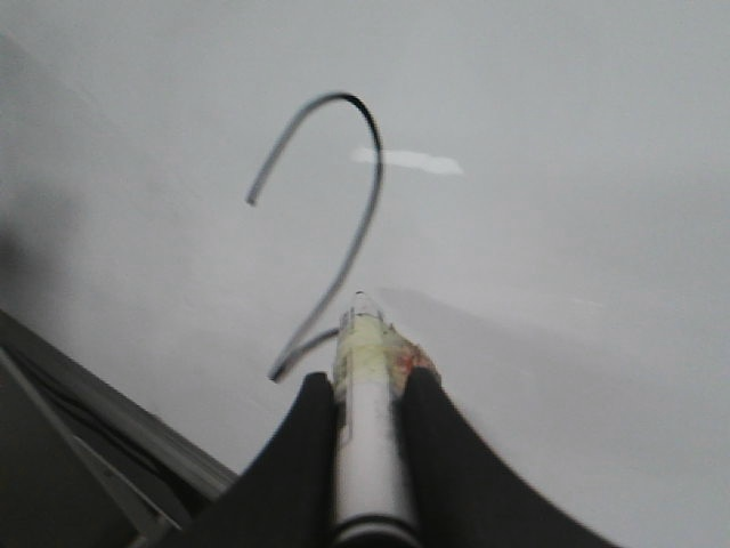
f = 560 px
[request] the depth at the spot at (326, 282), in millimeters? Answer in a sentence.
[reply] The spot at (326, 282) sits 238 mm from the camera.
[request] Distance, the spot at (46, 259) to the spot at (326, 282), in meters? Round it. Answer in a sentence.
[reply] The distance from the spot at (46, 259) to the spot at (326, 282) is 0.26 m.
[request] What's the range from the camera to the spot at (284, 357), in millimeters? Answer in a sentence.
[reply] In camera coordinates, the spot at (284, 357) has a depth of 255 mm.
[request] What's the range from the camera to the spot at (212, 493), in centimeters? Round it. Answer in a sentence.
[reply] The estimated depth of the spot at (212, 493) from the camera is 28 cm.
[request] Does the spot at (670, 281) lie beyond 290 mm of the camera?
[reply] No
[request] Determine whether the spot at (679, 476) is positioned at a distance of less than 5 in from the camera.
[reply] No
